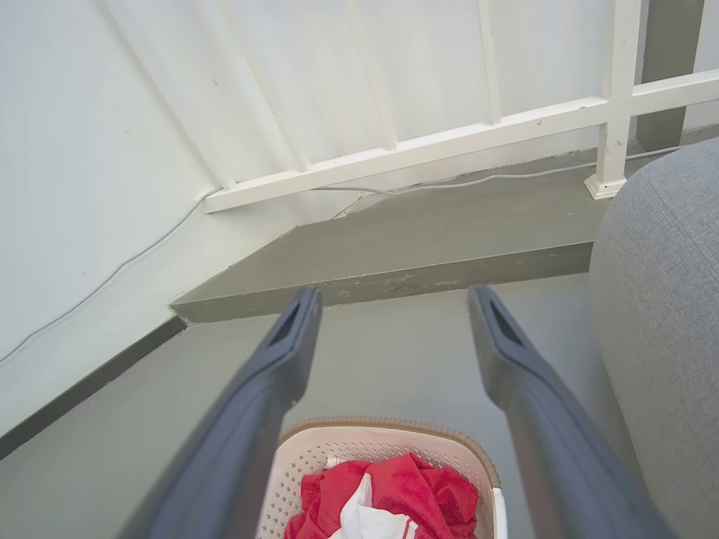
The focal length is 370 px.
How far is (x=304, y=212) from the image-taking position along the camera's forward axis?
38.02 inches

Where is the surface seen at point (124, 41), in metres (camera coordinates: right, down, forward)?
(-0.414, -0.403, 0.651)

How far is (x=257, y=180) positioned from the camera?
0.80 meters

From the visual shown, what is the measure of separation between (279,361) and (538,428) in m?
0.05

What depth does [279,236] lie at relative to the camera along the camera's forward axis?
959 mm

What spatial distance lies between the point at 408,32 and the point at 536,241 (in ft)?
1.59

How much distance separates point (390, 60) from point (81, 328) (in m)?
0.87

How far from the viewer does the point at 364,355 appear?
662 millimetres

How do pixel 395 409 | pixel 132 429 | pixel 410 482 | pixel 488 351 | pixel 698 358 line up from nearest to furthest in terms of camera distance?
pixel 488 351 → pixel 698 358 → pixel 410 482 → pixel 395 409 → pixel 132 429

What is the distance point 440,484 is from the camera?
39.4 cm

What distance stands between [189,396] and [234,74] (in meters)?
0.66

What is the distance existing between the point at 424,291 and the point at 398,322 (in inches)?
3.18

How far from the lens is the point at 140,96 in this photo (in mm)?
695

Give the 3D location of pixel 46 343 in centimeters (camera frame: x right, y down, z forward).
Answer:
(-64.6, 15.4, 77.3)

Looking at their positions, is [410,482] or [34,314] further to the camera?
[34,314]

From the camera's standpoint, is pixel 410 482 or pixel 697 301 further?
pixel 410 482

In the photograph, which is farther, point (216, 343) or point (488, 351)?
point (216, 343)

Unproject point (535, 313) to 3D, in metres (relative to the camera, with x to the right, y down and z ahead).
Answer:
(0.294, 0.073, 0.595)

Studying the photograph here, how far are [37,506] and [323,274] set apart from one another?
676 mm

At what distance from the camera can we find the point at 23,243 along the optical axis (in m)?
0.69

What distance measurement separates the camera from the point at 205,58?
2.382 feet

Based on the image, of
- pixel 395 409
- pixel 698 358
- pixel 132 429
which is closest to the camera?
pixel 698 358

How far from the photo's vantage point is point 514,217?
0.69m
